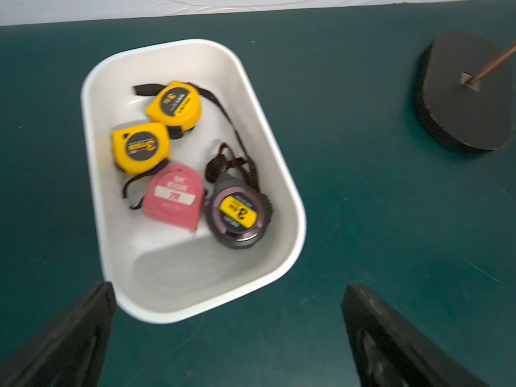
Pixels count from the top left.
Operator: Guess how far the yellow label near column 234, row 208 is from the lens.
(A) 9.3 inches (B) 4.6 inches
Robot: A
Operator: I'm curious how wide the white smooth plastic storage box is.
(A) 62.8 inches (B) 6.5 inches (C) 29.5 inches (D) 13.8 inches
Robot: B
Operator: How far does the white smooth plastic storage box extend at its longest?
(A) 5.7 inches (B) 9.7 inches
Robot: B
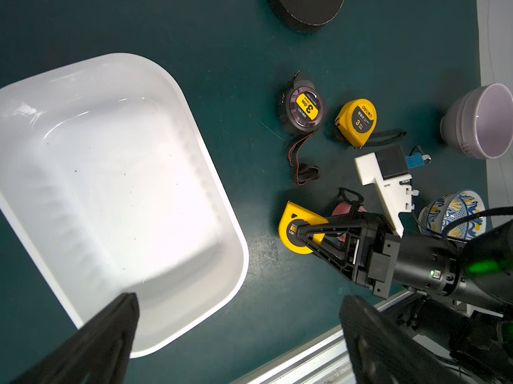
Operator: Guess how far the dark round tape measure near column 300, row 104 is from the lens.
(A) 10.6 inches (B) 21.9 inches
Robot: A
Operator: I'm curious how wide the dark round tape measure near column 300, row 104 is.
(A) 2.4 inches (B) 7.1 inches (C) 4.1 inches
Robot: A
